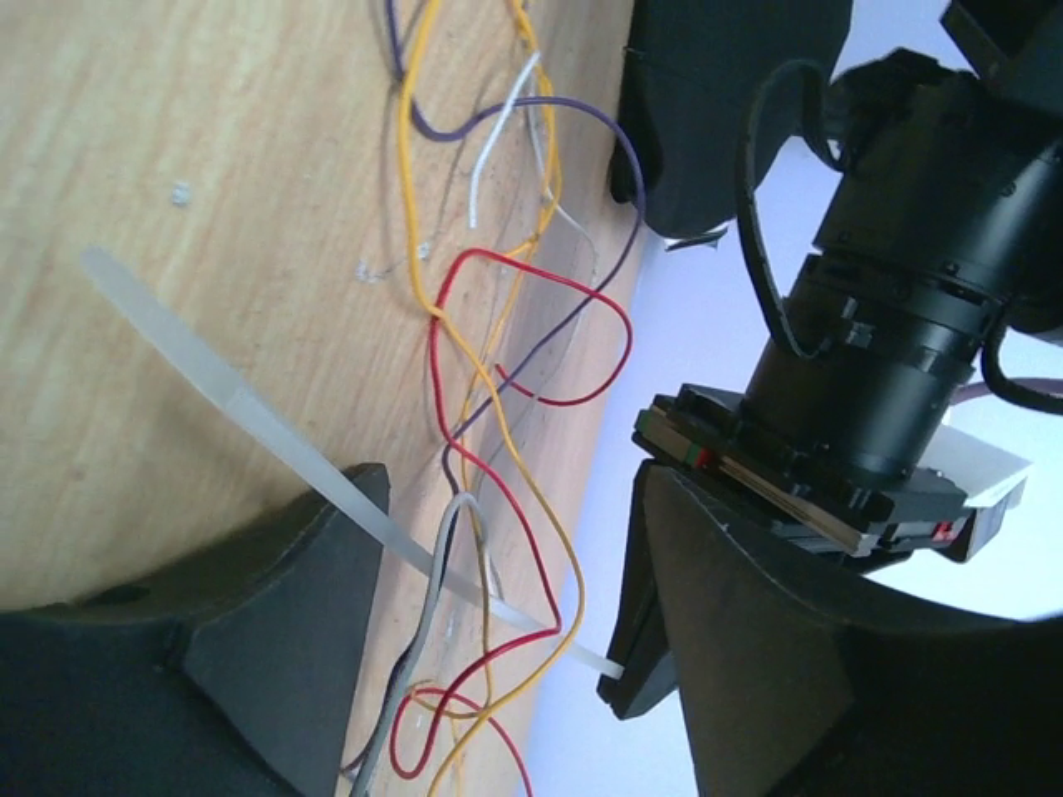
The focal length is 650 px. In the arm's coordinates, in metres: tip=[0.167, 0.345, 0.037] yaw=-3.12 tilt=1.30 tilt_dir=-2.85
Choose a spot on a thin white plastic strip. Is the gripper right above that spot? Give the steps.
Thin white plastic strip: pixel (163, 331)
Going straight down, the gripper lands at: (374, 454)
Error right in the picture ≈ -0.047 m
Error up in the picture ≈ 0.059 m
Picture right, in the arm's axes = (cos(yaw), sin(yaw)) = (cos(-3.12), sin(-3.12)) = (-1.000, -0.022)
Picture up, in the arm's axes = (-sin(yaw), cos(yaw)) = (0.022, -1.000)
Move = error right * picture right + error up * picture up = -0.047 * (-1.000, -0.022) + 0.059 * (0.022, -1.000) = (0.048, -0.058) m
Goal = tip + move = (0.167, 0.345) + (0.048, -0.058) = (0.215, 0.287) m
Length of the move = sqrt(0.048^2 + (-0.058)^2) = 0.075 m
Lined up (within 0.02 m)? 0.075 >= 0.02, so no
